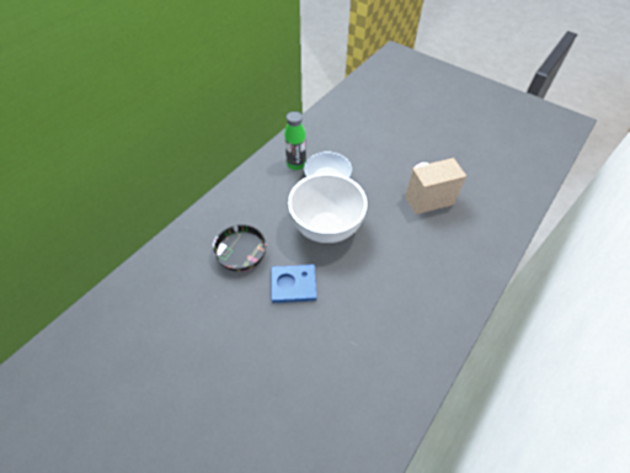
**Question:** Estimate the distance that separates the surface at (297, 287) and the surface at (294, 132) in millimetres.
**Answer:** 319 millimeters

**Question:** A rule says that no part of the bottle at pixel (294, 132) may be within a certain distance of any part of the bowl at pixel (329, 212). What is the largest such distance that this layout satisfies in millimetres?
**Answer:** 93 millimeters

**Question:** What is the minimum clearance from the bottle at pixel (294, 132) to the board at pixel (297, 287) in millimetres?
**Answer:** 255 millimeters

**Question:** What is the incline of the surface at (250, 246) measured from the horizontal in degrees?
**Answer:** 0 deg

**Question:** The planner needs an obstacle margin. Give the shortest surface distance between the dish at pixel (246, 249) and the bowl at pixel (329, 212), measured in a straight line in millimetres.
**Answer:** 61 millimeters

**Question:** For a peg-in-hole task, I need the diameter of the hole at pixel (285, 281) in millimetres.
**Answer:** 34 millimeters

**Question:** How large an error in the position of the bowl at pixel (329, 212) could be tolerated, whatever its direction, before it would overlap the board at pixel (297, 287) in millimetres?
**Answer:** 44 millimeters

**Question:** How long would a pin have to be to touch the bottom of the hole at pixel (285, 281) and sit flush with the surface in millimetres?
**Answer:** 12 millimeters

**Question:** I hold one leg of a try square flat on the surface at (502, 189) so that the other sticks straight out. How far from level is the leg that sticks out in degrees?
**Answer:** 90 deg

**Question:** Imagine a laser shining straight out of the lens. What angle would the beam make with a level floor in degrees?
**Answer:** 54 deg

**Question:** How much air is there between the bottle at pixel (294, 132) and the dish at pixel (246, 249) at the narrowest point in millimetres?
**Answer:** 189 millimeters

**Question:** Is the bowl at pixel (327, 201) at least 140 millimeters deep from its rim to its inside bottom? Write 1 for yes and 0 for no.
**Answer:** 0

